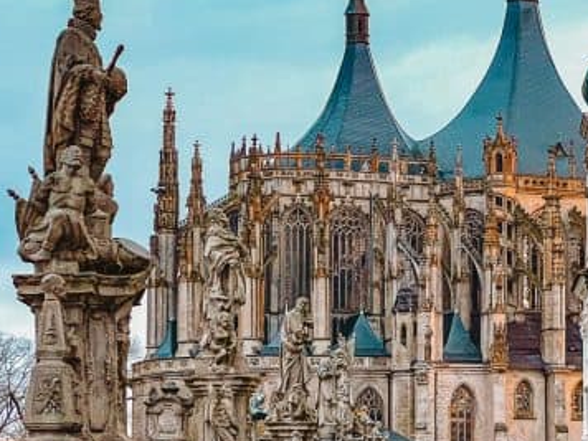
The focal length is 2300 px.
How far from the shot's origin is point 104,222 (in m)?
16.9

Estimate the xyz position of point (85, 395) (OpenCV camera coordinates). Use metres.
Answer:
(-1.50, 1.26, 16.60)

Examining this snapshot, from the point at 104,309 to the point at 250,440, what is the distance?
10316mm

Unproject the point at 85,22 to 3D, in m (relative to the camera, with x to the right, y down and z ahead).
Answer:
(-1.59, -1.51, 17.56)

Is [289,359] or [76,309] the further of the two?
[289,359]

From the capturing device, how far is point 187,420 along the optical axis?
27.3 metres

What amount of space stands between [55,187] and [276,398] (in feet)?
75.6

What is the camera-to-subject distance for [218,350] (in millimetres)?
27804

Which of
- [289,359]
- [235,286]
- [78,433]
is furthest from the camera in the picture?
[289,359]

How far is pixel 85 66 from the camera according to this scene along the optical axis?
17112 millimetres

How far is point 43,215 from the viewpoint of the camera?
16740mm

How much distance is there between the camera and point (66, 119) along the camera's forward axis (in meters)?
17.0

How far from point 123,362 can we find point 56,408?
3.66 feet

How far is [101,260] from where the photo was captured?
1663cm

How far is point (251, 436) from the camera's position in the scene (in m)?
27.6

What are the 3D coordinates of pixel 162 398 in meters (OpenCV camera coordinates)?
(-1.38, 1.87, 24.21)

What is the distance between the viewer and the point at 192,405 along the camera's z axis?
27.5 meters

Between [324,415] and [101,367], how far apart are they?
32.0 meters

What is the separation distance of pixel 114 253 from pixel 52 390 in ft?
3.64

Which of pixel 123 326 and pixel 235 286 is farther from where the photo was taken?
pixel 235 286

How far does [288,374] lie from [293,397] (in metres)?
0.40

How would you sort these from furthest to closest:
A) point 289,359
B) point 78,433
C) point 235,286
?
point 289,359 > point 235,286 > point 78,433
